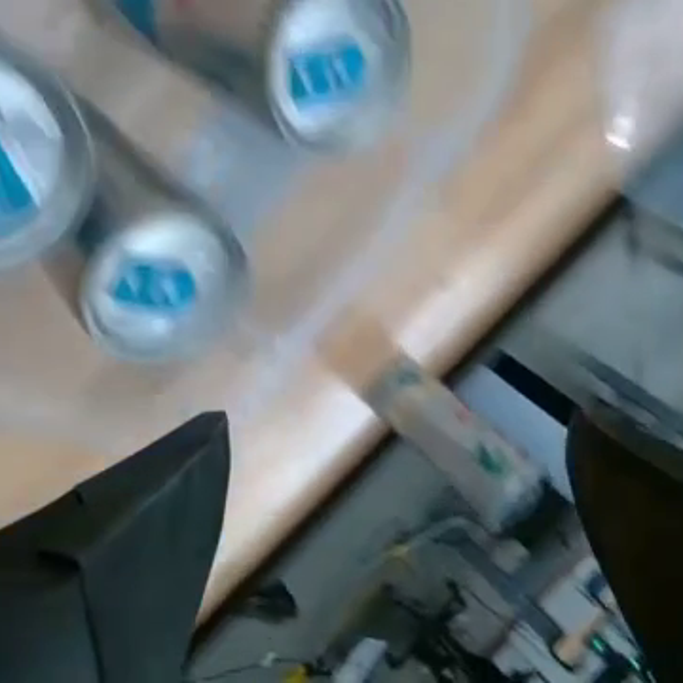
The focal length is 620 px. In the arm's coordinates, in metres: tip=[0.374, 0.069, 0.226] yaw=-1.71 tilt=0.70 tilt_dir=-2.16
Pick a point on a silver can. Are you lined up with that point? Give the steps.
Silver can: pixel (154, 277)
Going straight down, the gripper lands at: (170, 239)
Gap right in the image ~ -0.007 m
Gap up in the image ~ -0.010 m
Image right, in the arm's axes = (cos(yaw), sin(yaw)) = (cos(-1.71), sin(-1.71)) = (-0.139, -0.990)
Image up, in the arm's axes = (-sin(yaw), cos(yaw)) = (0.990, -0.139)
Move = gap right * image right + gap up * image up = -0.007 * (-0.139, -0.990) + (-0.010) * (0.990, -0.139) = (-0.009, 0.008) m
Goal = tip + move = (0.374, 0.069) + (-0.009, 0.008) = (0.365, 0.077) m
Distance to move = sqrt((-0.009)**2 + 0.008**2) = 0.012 m
Lined up (within 0.02 m)? 0.012 < 0.02, so yes
